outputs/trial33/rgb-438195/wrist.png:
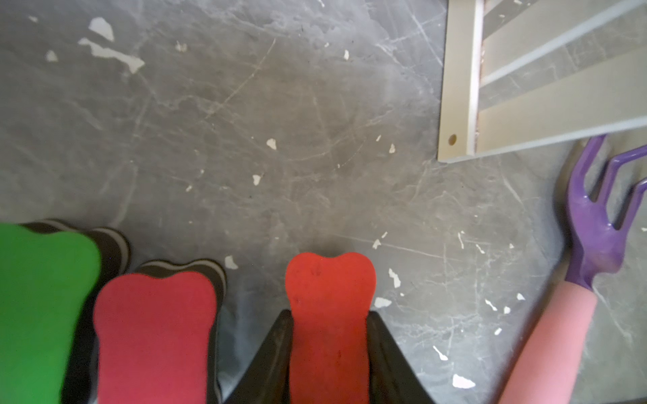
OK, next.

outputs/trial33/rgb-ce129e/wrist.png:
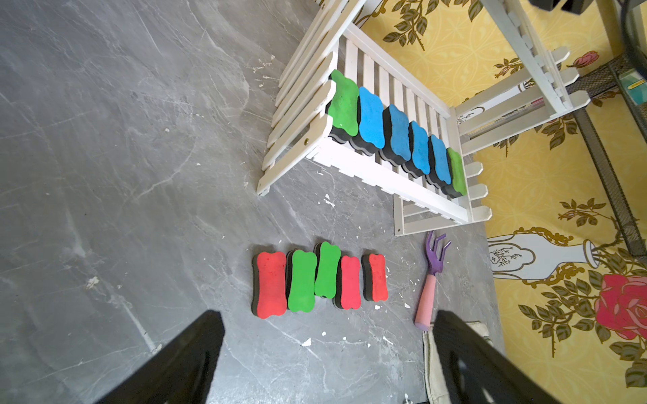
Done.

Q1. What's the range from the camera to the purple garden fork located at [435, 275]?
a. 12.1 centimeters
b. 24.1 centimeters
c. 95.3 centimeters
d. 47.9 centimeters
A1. d.

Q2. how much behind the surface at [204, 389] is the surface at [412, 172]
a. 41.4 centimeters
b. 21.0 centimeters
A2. b.

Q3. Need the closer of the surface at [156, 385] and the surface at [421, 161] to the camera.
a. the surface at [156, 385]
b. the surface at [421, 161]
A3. a.

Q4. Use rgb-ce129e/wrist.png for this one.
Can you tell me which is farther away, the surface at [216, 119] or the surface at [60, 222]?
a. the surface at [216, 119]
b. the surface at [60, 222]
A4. a.

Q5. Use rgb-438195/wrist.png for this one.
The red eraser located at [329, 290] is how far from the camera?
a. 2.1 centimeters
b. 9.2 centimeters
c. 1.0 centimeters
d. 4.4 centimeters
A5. b.

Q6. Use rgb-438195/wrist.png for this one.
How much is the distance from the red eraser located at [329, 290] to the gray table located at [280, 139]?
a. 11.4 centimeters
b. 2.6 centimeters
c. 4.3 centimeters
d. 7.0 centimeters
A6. d.

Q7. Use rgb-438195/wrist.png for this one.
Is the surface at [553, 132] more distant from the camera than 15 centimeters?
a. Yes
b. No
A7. b.

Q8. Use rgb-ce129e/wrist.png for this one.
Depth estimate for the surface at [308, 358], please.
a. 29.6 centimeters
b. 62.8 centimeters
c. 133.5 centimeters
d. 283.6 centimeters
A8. a.

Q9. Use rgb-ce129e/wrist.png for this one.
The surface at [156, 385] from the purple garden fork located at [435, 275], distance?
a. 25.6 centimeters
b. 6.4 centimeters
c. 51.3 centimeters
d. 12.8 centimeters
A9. c.

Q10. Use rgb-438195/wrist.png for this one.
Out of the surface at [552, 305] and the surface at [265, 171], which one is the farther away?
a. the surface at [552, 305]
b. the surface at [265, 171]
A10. a.

